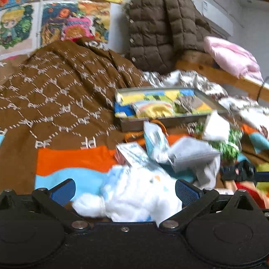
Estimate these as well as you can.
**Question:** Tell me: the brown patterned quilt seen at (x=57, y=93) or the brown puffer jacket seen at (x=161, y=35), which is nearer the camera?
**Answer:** The nearer one is the brown patterned quilt.

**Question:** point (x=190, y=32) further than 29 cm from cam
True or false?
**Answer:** True.

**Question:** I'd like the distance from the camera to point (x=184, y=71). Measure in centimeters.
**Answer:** About 78.7 cm from the camera.

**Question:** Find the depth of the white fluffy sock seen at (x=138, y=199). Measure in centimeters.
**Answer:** I'd estimate 17.2 cm.

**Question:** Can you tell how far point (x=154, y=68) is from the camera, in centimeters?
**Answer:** 90.2 cm or so.

